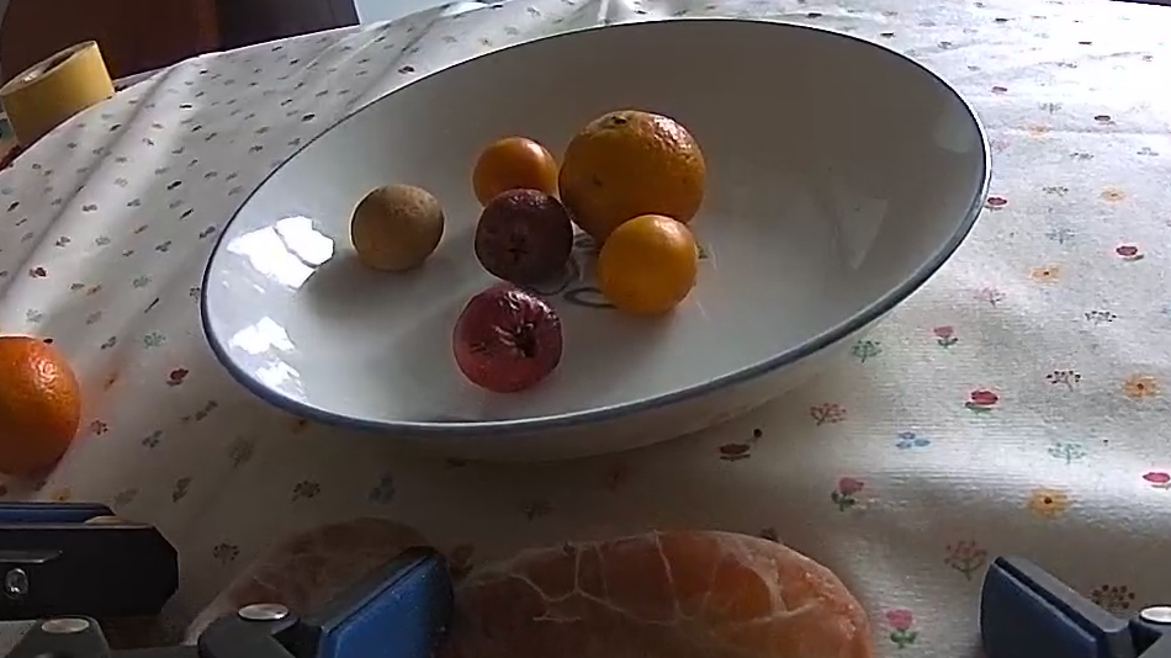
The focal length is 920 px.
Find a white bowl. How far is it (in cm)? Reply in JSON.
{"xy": [848, 162], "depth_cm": 25.6}
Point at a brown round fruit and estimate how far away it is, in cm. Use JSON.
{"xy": [396, 222], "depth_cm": 25.2}
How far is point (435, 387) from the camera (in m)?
0.220
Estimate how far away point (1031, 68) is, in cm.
34.7
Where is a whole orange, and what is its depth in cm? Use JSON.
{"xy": [19, 406], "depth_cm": 20.5}
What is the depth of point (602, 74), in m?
0.306
